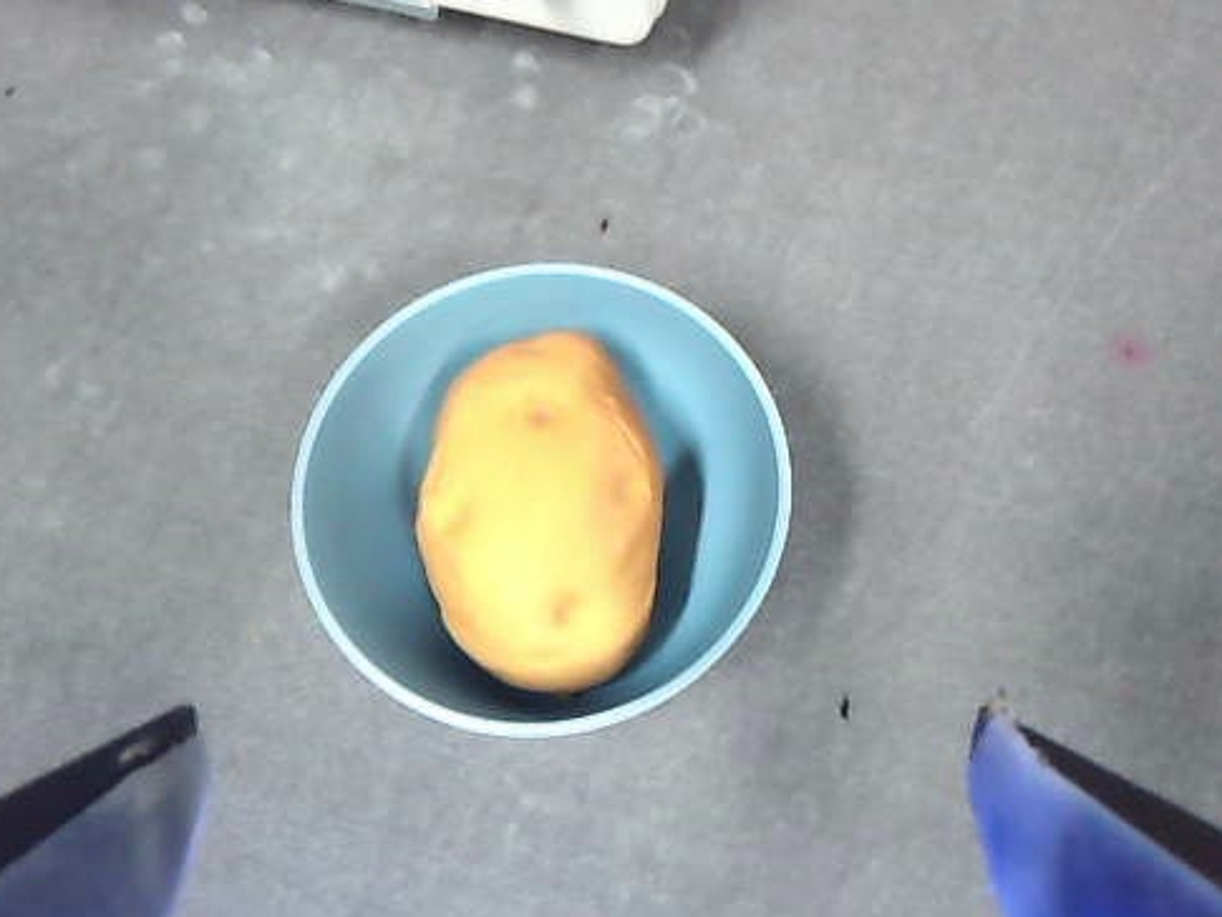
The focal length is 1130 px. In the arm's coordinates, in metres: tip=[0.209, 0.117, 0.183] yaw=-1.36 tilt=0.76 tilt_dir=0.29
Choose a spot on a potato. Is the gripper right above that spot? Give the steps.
Potato: at (545, 477)
Spot straight below the gripper: (632, 870)
Gap right in the picture ~ -0.019 m
Gap up in the picture ~ 0.087 m
Picture right, in the arm's axes = (cos(yaw), sin(yaw)) = (cos(-1.36), sin(-1.36)) = (0.209, -0.978)
Picture up, in the arm's axes = (-sin(yaw), cos(yaw)) = (0.978, 0.209)
Move = gap right * picture right + gap up * picture up = -0.019 * (0.209, -0.978) + 0.087 * (0.978, 0.209) = (0.081, 0.037) m
Target = tip + move = (0.209, 0.117) + (0.081, 0.037) = (0.290, 0.154) m
Length of the move = sqrt(0.081**2 + 0.037**2) = 0.089 m
Lined up (within 0.02 m)? 0.089 >= 0.02, so no
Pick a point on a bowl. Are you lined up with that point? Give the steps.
Bowl: at (701, 389)
Spot straight below the gripper: (632, 870)
Gap right in the picture ~ 0.020 m
Gap up in the picture ~ 0.122 m
Picture right, in the arm's axes = (cos(yaw), sin(yaw)) = (cos(-1.36), sin(-1.36)) = (0.209, -0.978)
Picture up, in the arm's axes = (-sin(yaw), cos(yaw)) = (0.978, 0.209)
Move = gap right * picture right + gap up * picture up = 0.020 * (0.209, -0.978) + 0.122 * (0.978, 0.209) = (0.123, 0.006) m
Target = tip + move = (0.209, 0.117) + (0.123, 0.006) = (0.332, 0.123) m
Length of the move = sqrt(0.123**2 + 0.006**2) = 0.123 m
Lined up (within 0.02 m)? 0.123 >= 0.02, so no
